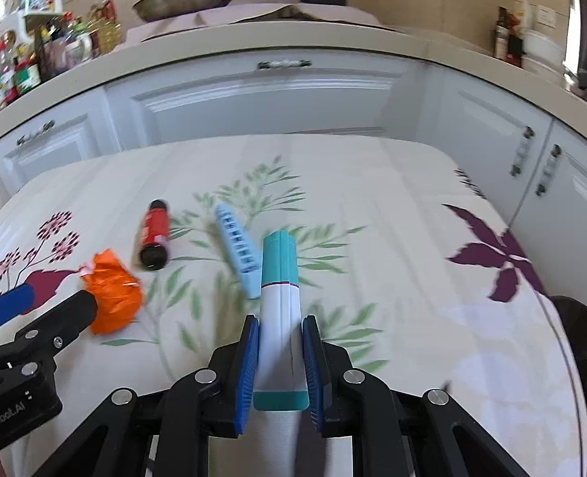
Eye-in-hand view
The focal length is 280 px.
Of the spot at (406, 109) and the spot at (135, 321), which lies nearer to the camera?
spot at (135, 321)
what is distance of the spot at (253, 67) to the camera
Give it in centimeters.
50.7
I'd like to know the distance between the spot at (253, 67) and the spot at (97, 128). Give it in centimeters.
36.7
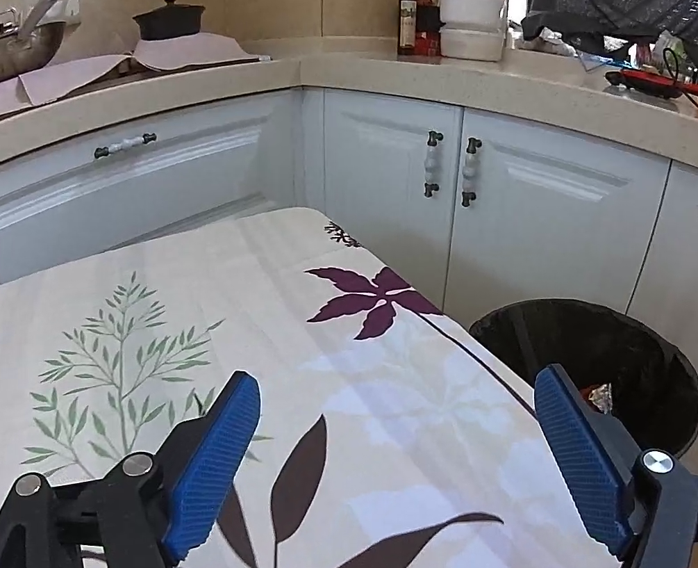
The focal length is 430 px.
Of the spot at (187, 537) and the spot at (665, 235), which lies nearer to the camera?
spot at (187, 537)
what is distance of the spot at (164, 435) to the camera
Give it in centimeters.
24.9
I'd like to know the distance between the spot at (187, 537) and the spot at (582, 205). Give it in centimeters.
63.3
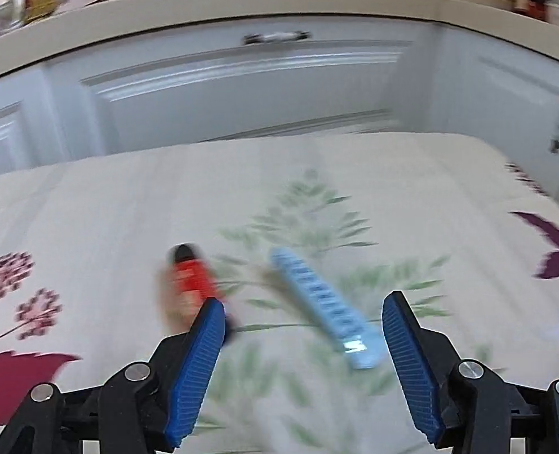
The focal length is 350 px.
Of the spot at (393, 437) and the spot at (254, 219), which lies nearer to the camera?
spot at (393, 437)
what is distance of the spot at (249, 284) to the camera
Give it in centimeters.
21.2
I'd like to know the distance between the spot at (151, 125) and the spot at (254, 219). Give it in centimeters.
38.5
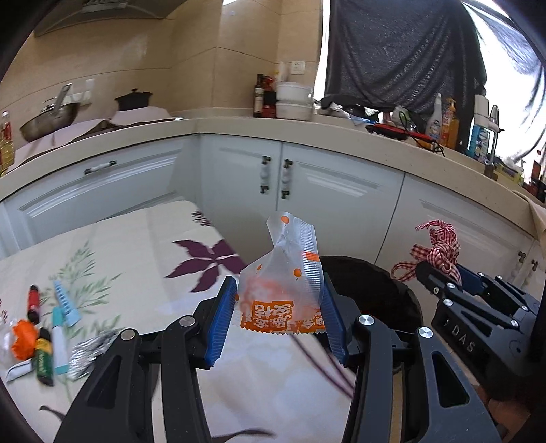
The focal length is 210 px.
Of the spot at (153, 95) and the spot at (391, 285), which lies nearer to the camera?
spot at (391, 285)
what is distance of the spot at (335, 313) to the camera
Give it in centimeters.
8.2
I'd like to know the distance between the spot at (335, 313) and the spot at (300, 279). Give it in centimeters.
2.7
